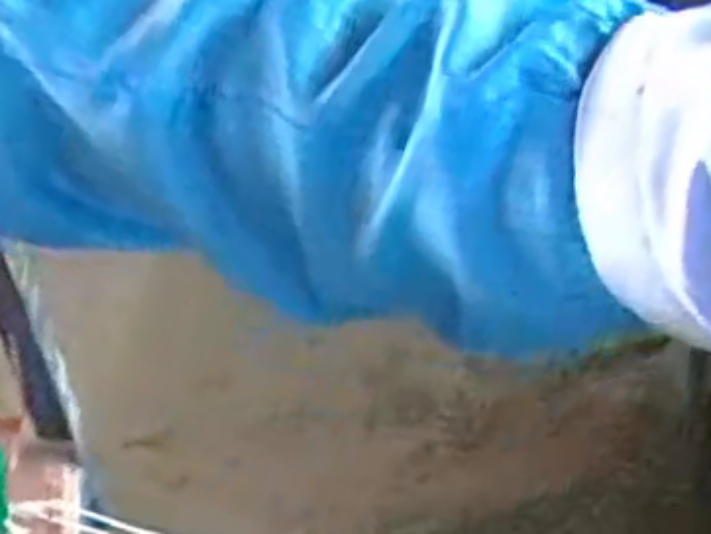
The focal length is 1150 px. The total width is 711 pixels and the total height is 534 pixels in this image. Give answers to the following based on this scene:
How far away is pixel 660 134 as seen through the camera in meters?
0.289

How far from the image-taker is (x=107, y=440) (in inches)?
63.44

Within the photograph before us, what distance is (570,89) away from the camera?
0.992 feet

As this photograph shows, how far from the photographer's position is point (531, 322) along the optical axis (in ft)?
1.073

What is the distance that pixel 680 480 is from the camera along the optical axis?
1298 mm

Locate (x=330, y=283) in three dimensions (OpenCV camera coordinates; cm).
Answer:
(-0.7, 0.5, 35.0)

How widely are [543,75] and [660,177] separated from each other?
0.135 ft

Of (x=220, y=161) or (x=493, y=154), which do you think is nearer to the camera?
(x=493, y=154)

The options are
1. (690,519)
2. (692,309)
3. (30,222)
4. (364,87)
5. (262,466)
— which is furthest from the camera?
(262,466)

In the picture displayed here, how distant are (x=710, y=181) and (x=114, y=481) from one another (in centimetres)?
148.9

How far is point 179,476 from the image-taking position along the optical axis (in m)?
1.666

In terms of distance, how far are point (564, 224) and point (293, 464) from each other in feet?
4.668

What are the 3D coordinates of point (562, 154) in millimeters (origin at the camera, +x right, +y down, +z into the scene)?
(55, -30, 301)

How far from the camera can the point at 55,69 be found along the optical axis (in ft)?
1.118

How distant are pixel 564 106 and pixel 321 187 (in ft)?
0.242

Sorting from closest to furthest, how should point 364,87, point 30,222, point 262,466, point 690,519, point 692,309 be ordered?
1. point 692,309
2. point 364,87
3. point 30,222
4. point 690,519
5. point 262,466

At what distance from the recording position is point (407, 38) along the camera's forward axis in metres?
0.323

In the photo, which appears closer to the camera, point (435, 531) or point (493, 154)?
point (493, 154)

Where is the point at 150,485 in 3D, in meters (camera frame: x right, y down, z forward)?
(-0.296, 0.317, 1.664)

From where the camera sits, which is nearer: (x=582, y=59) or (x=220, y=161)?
(x=582, y=59)

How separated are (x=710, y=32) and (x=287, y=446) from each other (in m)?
1.427

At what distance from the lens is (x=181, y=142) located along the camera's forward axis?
0.344 m

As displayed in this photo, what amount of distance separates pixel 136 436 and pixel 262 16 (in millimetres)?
1350
